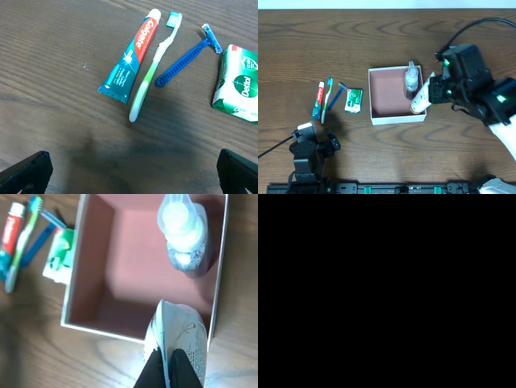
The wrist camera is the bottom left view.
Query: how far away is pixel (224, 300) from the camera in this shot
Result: Approximately 13.4 inches.
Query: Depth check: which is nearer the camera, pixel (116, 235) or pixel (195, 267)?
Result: Pretty sure it's pixel (195, 267).
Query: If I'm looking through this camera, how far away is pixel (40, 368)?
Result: Estimated at 18.1 inches.
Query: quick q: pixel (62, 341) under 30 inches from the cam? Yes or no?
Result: Yes.
